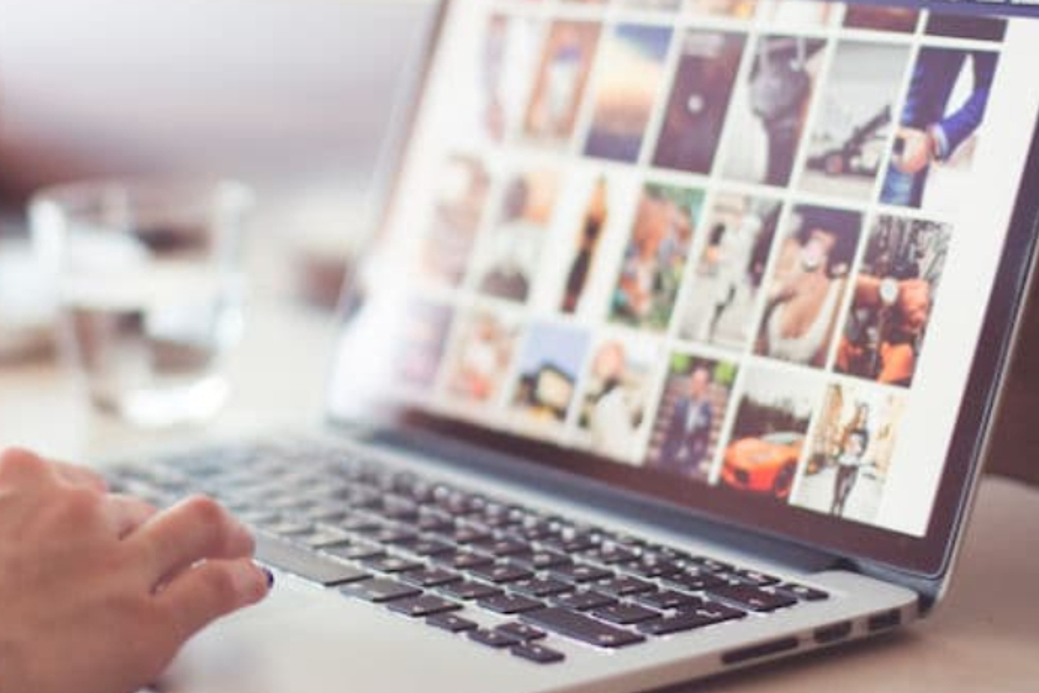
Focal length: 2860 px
Quick one: is the drinking glass under 0.14 meters wide?
Answer:
Yes.
Determine the distance from the laptop keyboard seen at (x=462, y=551) to the drinking glass seen at (x=147, y=290).
Answer:
Approx. 0.281 meters.
In terms of depth, which comes first from the camera: the laptop keyboard or the drinking glass?
Answer:
The laptop keyboard.
